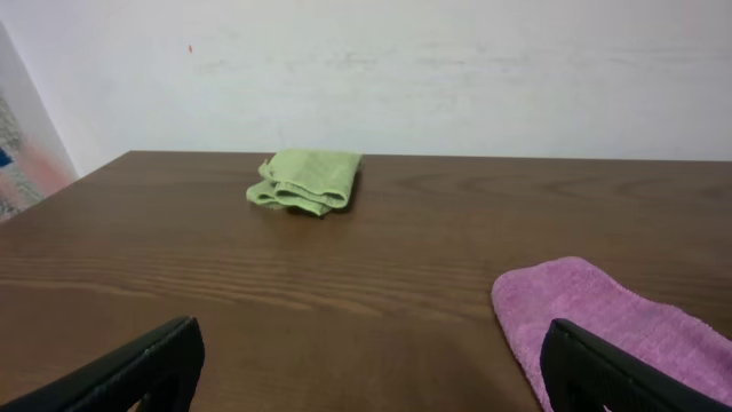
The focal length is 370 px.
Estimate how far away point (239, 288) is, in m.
0.363
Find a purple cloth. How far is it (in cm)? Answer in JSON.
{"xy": [563, 287], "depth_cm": 33.5}
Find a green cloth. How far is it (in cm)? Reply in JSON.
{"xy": [309, 175], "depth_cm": 48.3}
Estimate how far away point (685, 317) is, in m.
0.295
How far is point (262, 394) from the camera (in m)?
0.266
